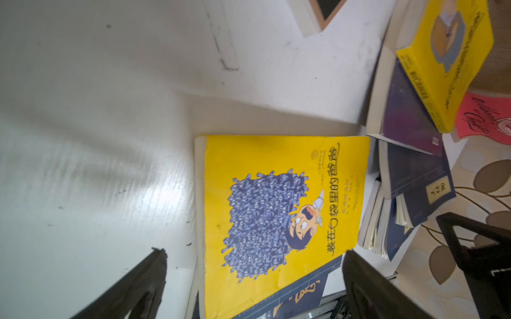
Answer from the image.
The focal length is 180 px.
In the camera's view, which direction should the gripper travel to reach the yellow label at <439, 188>, left or right? Answer: right
Pushing a blind up over this picture from the bottom, which disappears first: the yellow label at <439, 188> or the book at <444, 44>? Answer: the yellow label
Measuring x from the photo's centre, increasing to the left, is the book at <444, 44>'s horizontal error positive or negative? Answer: negative
